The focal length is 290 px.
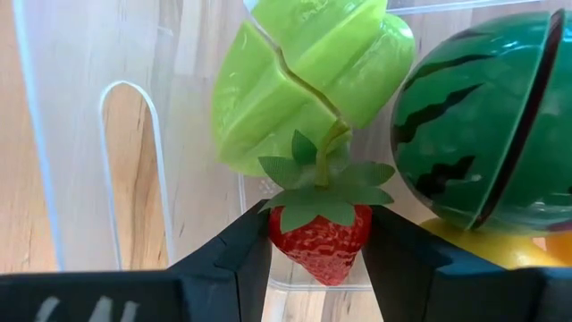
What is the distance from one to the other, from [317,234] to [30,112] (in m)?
0.148

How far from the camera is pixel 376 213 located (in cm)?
9.1

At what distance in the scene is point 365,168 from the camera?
0.317 ft

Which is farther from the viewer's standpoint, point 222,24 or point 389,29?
point 222,24

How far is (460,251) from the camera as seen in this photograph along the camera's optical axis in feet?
0.217

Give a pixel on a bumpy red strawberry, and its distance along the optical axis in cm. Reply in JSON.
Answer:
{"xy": [319, 241], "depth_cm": 8.3}

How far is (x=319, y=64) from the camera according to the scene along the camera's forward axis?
8.2 cm

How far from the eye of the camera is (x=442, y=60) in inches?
3.07

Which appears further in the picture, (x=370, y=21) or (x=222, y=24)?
(x=222, y=24)

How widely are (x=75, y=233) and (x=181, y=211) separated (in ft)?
0.176

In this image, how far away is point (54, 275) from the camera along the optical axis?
0.036 m

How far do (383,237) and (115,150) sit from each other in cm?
12.5

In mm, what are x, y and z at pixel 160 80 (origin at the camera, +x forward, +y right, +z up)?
(135, -60, 38)

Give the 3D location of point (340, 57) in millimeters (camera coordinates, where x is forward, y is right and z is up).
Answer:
(82, 15, 29)

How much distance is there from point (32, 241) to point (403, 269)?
169 mm

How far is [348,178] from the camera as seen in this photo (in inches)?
3.72

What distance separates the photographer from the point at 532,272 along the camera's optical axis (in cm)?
3.8
